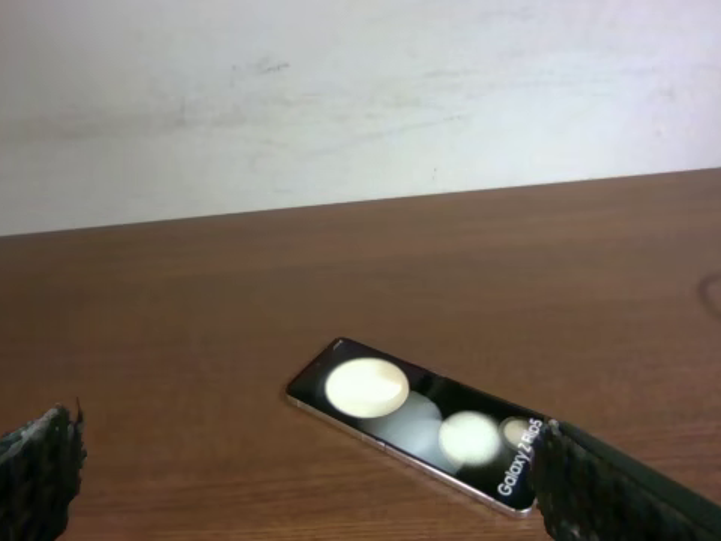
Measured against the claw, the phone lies right.
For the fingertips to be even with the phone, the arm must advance 0.16 m.
